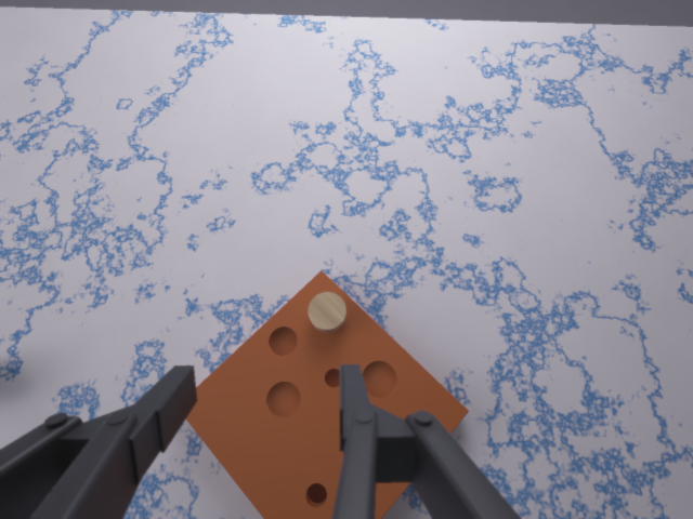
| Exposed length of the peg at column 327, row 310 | 1.4 centimetres |
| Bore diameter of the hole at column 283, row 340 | 2.4 centimetres |
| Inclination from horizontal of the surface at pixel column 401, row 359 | 0 deg |
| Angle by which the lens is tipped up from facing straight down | 21 deg |
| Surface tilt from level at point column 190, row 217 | 0 deg |
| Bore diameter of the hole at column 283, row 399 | 2.7 centimetres |
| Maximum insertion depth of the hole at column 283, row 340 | 0.6 centimetres |
